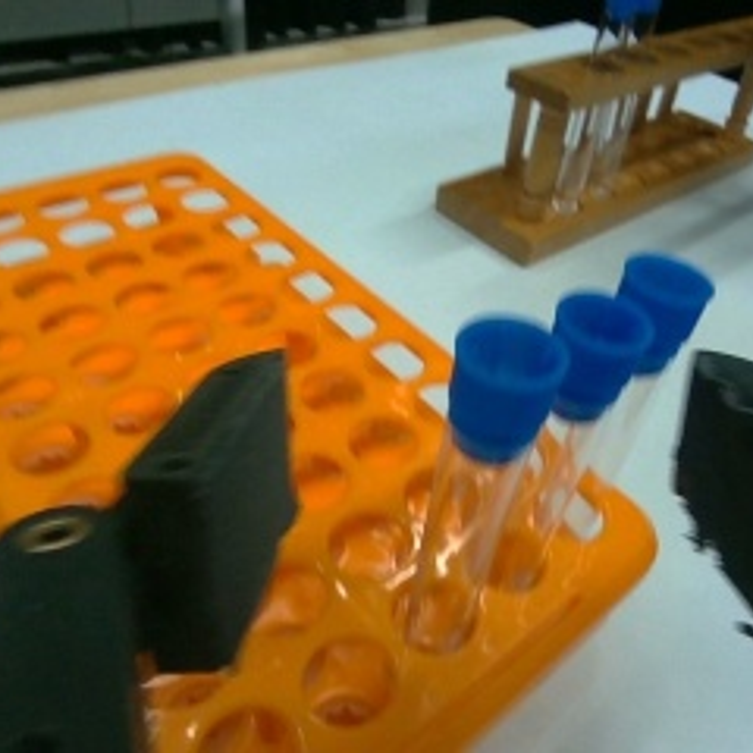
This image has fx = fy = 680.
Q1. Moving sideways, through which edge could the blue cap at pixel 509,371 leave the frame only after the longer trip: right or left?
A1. left

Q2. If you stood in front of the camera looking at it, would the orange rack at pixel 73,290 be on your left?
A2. no

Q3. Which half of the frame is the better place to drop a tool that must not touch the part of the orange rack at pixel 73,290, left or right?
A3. right

